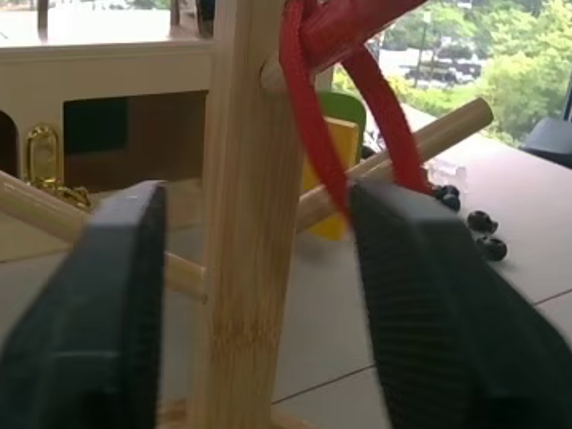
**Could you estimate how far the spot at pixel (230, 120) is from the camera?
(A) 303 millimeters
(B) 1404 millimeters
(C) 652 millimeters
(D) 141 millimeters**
(D)

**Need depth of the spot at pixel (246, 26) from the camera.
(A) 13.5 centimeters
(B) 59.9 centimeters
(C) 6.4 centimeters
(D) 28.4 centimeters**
(A)

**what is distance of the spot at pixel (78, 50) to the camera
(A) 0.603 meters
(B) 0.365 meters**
(B)

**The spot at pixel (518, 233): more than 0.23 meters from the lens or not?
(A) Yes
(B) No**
(A)

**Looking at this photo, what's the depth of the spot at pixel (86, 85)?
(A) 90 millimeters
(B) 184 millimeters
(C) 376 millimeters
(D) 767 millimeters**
(C)

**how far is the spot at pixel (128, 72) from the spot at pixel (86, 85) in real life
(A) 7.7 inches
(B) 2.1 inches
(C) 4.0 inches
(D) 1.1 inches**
(D)

